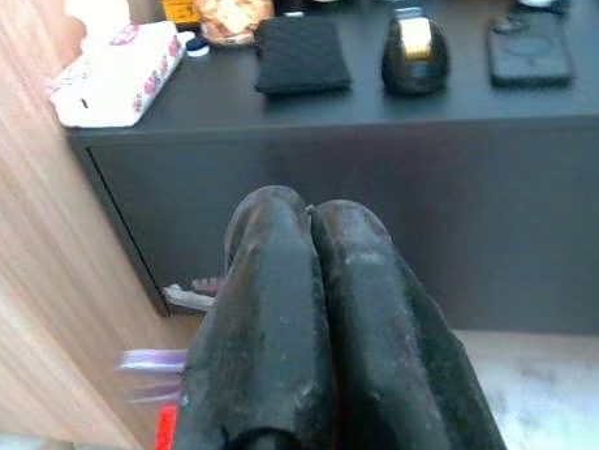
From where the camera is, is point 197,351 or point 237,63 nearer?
point 197,351

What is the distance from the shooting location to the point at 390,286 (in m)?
0.067

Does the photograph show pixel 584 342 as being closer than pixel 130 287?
No

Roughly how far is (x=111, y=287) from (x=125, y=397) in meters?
0.157

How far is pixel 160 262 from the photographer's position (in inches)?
28.01

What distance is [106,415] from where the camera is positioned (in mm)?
697

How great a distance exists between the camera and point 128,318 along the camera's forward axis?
705 mm

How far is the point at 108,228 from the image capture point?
0.661m

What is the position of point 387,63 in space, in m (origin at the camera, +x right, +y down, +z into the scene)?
(0.089, -0.167, 0.536)

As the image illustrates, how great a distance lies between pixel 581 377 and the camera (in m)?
0.869

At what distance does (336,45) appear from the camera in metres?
0.601

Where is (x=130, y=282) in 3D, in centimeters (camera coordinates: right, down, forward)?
(-23.5, 7.8, 71.2)

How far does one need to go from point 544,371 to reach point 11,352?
31.81 inches

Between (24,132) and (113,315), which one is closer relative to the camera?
(24,132)

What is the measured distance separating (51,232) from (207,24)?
335mm

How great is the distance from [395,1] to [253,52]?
21.5 centimetres

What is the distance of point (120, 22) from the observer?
582 millimetres

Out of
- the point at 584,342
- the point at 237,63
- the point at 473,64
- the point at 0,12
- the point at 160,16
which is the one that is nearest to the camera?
the point at 0,12

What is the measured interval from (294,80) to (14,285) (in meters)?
0.359

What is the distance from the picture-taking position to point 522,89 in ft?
1.685

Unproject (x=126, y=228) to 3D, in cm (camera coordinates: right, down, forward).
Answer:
(-22.7, 0.4, 67.0)

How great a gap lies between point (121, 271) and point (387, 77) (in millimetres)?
421

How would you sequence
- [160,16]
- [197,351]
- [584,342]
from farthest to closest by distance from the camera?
1. [584,342]
2. [160,16]
3. [197,351]
